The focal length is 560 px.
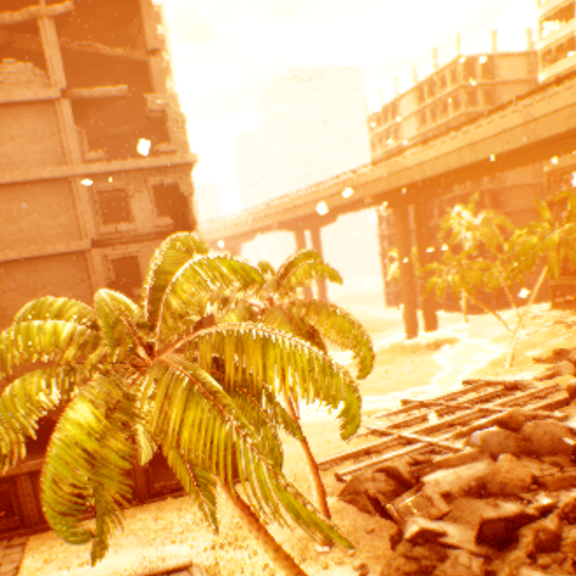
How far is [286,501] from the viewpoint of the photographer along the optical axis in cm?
904

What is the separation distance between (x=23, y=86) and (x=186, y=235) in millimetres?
15216

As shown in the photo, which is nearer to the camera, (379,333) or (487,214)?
(487,214)

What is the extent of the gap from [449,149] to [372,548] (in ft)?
139

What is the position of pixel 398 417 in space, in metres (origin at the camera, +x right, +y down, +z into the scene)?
(6.87, 8.40, 35.03)

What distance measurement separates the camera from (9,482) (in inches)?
927

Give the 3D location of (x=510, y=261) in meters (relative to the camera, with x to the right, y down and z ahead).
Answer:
(17.54, -1.58, 47.04)

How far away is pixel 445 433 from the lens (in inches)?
1125

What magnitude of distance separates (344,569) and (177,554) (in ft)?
21.3

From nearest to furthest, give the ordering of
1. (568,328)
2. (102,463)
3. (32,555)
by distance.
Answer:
(102,463) < (32,555) < (568,328)

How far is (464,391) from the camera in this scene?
3778 centimetres

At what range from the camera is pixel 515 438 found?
24.2 metres

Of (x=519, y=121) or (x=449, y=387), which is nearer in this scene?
(x=519, y=121)

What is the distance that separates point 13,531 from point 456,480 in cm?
1963

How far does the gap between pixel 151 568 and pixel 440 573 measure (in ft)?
32.9

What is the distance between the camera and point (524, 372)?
1845 inches

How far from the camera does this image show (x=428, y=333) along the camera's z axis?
2801 inches

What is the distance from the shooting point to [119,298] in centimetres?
974

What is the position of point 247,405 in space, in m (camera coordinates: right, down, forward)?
(-0.84, 2.43, 11.05)

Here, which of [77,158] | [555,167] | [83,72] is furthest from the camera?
[555,167]

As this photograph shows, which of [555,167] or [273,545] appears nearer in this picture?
[273,545]

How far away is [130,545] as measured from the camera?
21.4m

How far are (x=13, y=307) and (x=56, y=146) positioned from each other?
7.17m
